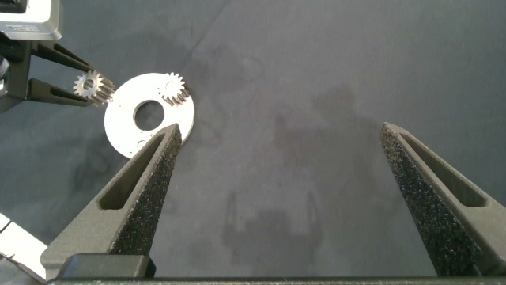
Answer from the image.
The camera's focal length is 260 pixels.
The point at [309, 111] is 0cm above the table.
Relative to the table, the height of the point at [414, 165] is 27cm.
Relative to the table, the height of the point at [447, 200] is 28cm.
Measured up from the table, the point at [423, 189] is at 27cm.
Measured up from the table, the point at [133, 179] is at 28cm.
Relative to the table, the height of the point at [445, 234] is 28cm.
